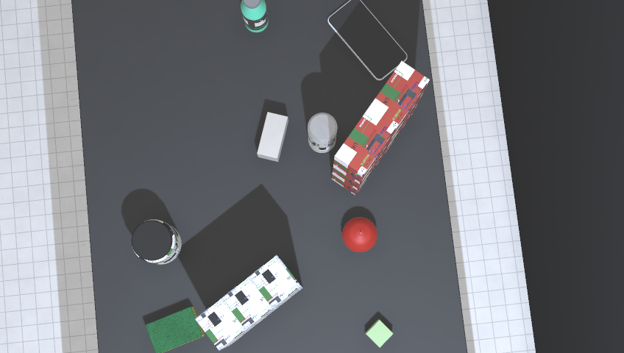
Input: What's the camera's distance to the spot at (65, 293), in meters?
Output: 2.43 meters
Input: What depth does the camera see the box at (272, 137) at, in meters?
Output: 1.76 meters
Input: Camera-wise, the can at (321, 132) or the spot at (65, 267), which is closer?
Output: the can at (321, 132)
